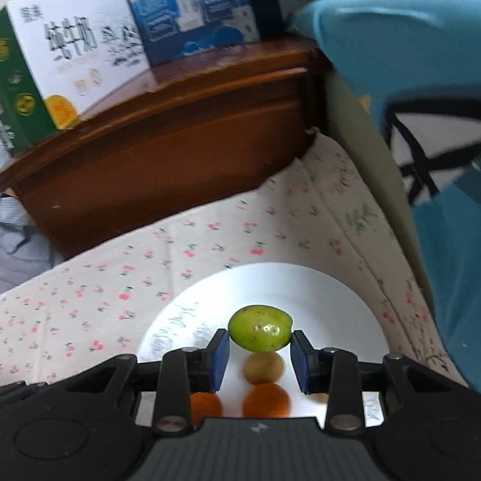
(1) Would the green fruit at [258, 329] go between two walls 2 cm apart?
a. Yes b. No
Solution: b
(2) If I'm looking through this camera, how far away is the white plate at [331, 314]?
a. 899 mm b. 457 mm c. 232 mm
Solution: c
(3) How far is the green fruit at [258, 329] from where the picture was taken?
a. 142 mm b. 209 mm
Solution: a
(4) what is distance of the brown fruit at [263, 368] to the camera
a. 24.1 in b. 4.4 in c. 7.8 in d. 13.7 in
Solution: c
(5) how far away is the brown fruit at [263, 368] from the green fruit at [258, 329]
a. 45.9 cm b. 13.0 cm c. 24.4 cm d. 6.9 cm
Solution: d
